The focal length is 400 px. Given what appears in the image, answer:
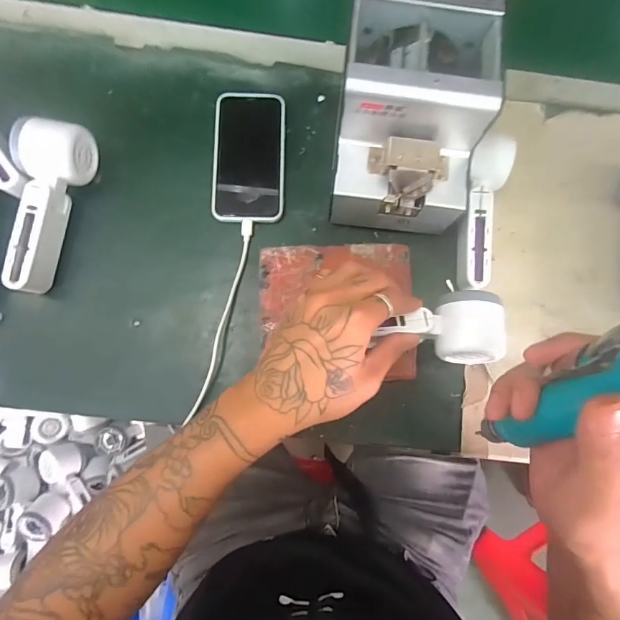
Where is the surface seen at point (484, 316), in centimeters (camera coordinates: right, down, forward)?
(15.2, 0.5, 33.7)

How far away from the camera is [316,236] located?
0.434 meters

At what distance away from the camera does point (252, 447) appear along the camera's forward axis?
10.90 inches

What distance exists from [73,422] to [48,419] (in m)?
0.052

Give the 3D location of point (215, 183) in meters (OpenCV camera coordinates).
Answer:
(-0.099, -0.136, 0.432)

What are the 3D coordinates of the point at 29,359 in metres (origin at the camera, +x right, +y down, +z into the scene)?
(-0.278, 0.048, 0.423)

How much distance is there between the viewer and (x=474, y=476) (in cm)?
55.5

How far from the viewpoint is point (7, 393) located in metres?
0.416

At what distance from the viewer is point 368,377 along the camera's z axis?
29.1 cm

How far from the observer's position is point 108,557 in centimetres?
27.8

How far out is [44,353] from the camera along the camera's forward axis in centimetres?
42.6

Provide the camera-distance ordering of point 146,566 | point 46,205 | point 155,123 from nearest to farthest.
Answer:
point 146,566 < point 46,205 < point 155,123

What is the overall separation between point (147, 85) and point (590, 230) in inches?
20.69

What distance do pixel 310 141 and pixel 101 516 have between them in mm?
393

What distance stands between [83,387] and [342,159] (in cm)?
34.2

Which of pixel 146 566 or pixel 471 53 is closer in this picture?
pixel 146 566

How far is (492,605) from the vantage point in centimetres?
103.2

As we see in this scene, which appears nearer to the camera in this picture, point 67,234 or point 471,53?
point 471,53

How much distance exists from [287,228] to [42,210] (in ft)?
0.759

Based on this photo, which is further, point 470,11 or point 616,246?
point 616,246

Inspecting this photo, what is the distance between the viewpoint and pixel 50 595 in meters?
0.273

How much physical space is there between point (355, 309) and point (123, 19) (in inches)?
17.89

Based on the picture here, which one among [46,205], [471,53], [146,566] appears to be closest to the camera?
[146,566]
